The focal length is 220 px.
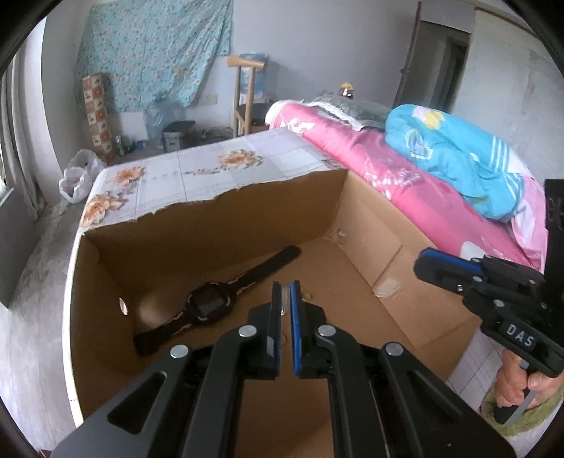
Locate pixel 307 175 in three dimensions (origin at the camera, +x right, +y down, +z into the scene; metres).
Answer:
(0.028, -0.066, 0.225)

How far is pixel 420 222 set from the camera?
0.357 m

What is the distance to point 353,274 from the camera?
27.7 cm

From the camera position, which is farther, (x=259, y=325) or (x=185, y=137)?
(x=185, y=137)

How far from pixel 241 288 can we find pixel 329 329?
17.6 cm

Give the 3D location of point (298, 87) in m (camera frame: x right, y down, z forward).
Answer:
(0.157, -1.490, 1.780)

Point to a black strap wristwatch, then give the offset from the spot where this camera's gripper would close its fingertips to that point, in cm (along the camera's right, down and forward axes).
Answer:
[212,305], offset (-7.4, 3.7, 8.2)

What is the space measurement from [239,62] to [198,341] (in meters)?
0.995

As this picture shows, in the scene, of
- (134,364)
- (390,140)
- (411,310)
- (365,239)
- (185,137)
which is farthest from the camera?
(185,137)

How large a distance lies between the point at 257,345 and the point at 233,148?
0.533 m

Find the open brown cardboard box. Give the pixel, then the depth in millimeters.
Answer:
(212, 226), 208 millimeters

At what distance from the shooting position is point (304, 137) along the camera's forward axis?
61.3 centimetres

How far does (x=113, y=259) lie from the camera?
166mm

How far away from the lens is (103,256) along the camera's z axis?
0.514 feet

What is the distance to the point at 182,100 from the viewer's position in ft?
4.693

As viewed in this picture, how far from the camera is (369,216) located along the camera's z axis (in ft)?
0.773

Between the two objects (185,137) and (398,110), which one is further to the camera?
(185,137)

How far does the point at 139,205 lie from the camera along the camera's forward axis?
32.9 cm

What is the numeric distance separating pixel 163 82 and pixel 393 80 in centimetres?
267.2
